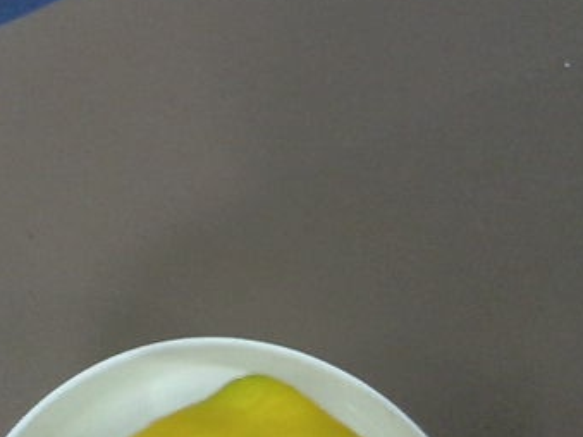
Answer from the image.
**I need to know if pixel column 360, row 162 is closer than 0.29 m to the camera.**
yep

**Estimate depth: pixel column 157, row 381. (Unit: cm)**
20.3 cm

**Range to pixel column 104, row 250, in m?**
0.220 m

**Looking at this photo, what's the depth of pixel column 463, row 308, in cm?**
22.4 cm

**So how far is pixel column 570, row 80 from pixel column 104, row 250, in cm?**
13.8 cm

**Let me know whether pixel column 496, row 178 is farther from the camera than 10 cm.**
yep

